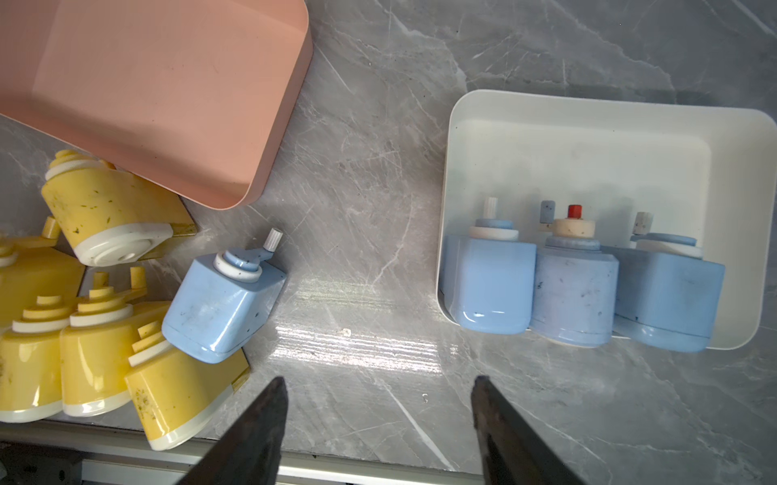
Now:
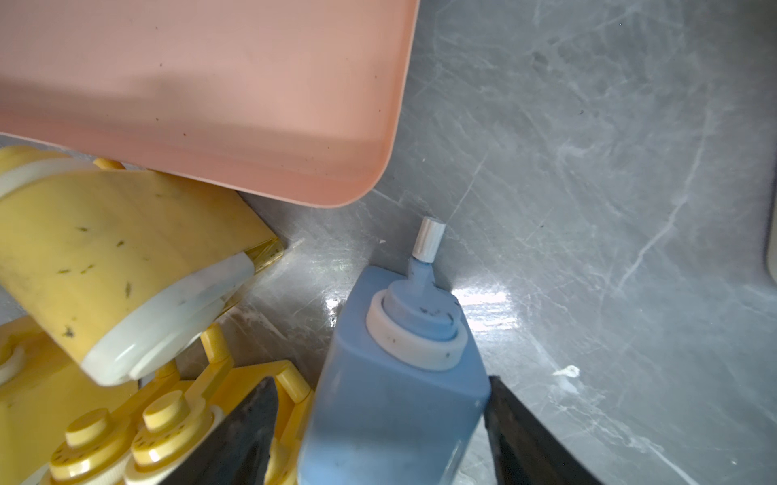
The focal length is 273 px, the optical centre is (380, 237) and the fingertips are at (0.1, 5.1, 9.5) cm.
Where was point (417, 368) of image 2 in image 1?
[225, 275]
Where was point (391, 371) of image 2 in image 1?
[212, 275]
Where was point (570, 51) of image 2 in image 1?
[355, 166]
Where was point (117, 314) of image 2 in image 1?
[100, 228]
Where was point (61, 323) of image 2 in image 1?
[74, 226]
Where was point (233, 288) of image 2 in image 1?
[157, 238]
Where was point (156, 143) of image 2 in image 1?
[137, 158]
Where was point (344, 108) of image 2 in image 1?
[246, 165]
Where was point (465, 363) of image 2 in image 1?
[252, 284]
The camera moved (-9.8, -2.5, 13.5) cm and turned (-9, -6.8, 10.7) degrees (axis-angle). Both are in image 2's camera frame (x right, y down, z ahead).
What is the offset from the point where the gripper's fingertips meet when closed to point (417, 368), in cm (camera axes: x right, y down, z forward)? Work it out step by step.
Same point in image 1: (225, 275)
Lens distortion: small
Corrected for the turn = (225, 275) rotated by (9, 6.8, -10.7) degrees = (272, 254)
Shift in x = 272 - 417 = -145 px
Pixels from centre = 272 - 380 = -108 px
Depth = (focal length * move right - pixels from centre * move ahead) / shift = (273 * (-9.8) - (-108) * 13.5) / (-145) = (-2675.4 - (-1458)) / (-145) = -1217.4 / (-145) = 8.4 cm
Right of the camera ~ 1.1 cm
Down from the camera ~ 3.8 cm
Offset = (right, down, depth) - fingertips = (1.1, 3.8, 8.4) - (0.1, 5.1, 9.5) = (1.0, -1.3, -1.1) cm
Between the fingers? maybe
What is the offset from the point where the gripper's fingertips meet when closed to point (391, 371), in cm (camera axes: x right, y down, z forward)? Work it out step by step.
Same point in image 1: (212, 275)
Lens distortion: small
Corrected for the turn = (212, 275) rotated by (9, 6.8, -10.7) degrees = (261, 256)
Shift in x = 261 - 391 = -130 px
Pixels from centre = 261 - 380 = -119 px
Depth = (focal length * move right - pixels from centre * move ahead) / shift = (273 * (-9.8) - (-119) * 13.5) / (-130) = (-2675.4 - (-1606.5)) / (-130) = -1068.9 / (-130) = 8.2 cm
Right of the camera ~ 0.3 cm
Down from the camera ~ 3.8 cm
Offset = (right, down, depth) - fingertips = (0.3, 3.8, 8.2) - (0.1, 5.1, 9.5) = (0.2, -1.3, -1.3) cm
Between the fingers? maybe
